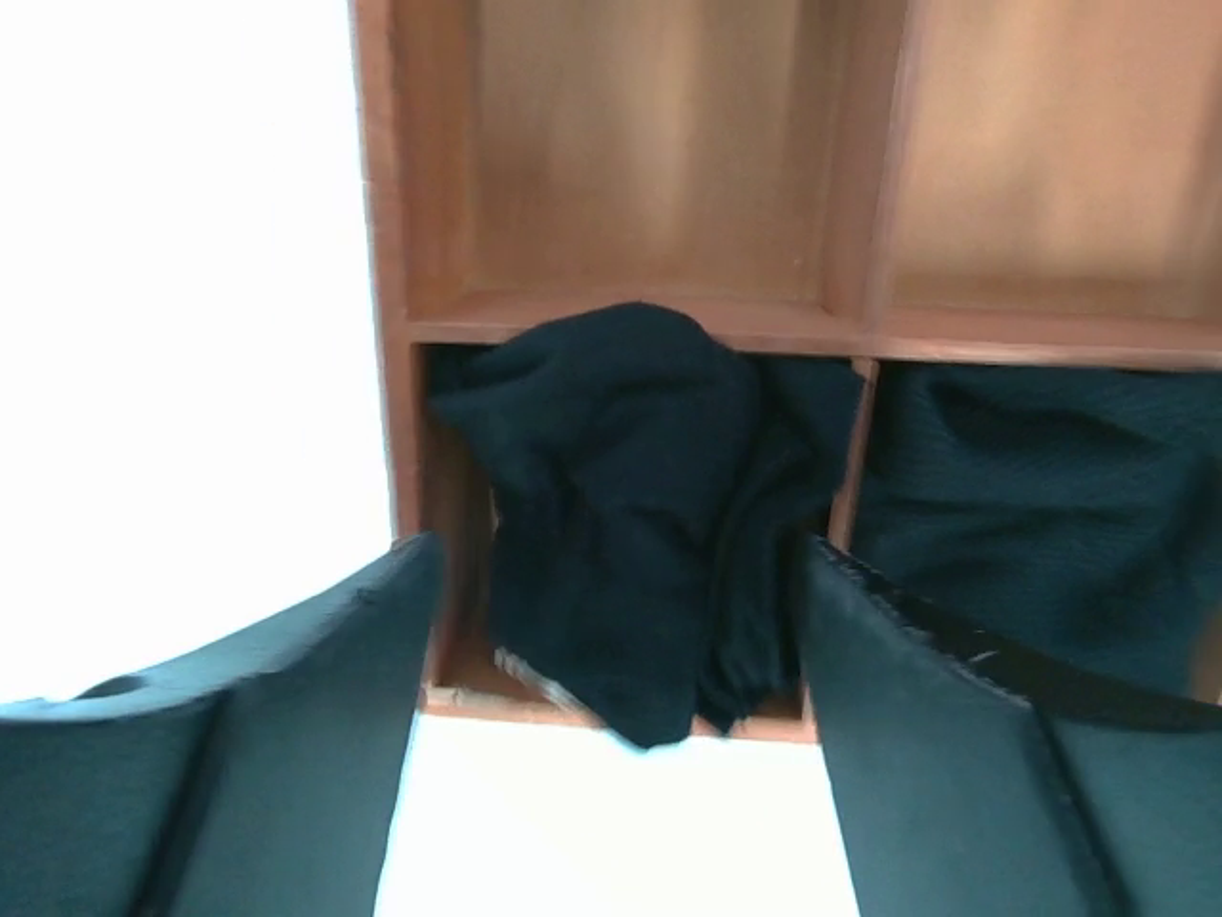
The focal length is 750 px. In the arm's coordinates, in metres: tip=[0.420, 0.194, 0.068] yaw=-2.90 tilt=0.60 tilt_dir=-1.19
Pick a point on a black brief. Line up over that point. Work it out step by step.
Black brief: pixel (631, 505)
Going straight down, the gripper lands at: (606, 540)
Offset right in the image ~ 0.005 m
Offset up in the image ~ 0.008 m
Image right, in the arm's axes = (cos(yaw), sin(yaw)) = (cos(-2.90), sin(-2.90)) = (-0.971, -0.239)
Image up, in the arm's axes = (-sin(yaw), cos(yaw)) = (0.239, -0.971)
Move = offset right * image right + offset up * image up = 0.005 * (-0.971, -0.239) + 0.008 * (0.239, -0.971) = (-0.003, -0.009) m
Goal = tip + move = (0.420, 0.194) + (-0.003, -0.009) = (0.417, 0.185) m
Distance to move = sqrt((-0.003)**2 + (-0.009)**2) = 0.009 m
Lined up to begin with (within 0.02 m)? 0.009 < 0.02, so yes
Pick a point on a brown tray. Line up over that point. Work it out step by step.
Brown tray: pixel (392, 287)
Going straight down, the gripper lands at: (606, 540)
Offset right in the image ~ -0.038 m
Offset up in the image ~ 0.050 m
Image right, in the arm's axes = (cos(yaw), sin(yaw)) = (cos(-2.90), sin(-2.90)) = (-0.971, -0.239)
Image up, in the arm's axes = (-sin(yaw), cos(yaw)) = (0.239, -0.971)
Move = offset right * image right + offset up * image up = -0.038 * (-0.971, -0.239) + 0.050 * (0.239, -0.971) = (0.049, -0.039) m
Goal = tip + move = (0.420, 0.194) + (0.049, -0.039) = (0.469, 0.155) m
Distance to move = sqrt(0.049**2 + (-0.039)**2) = 0.063 m
Lined up to begin with (within 0.02 m)? 0.063 >= 0.02, so no
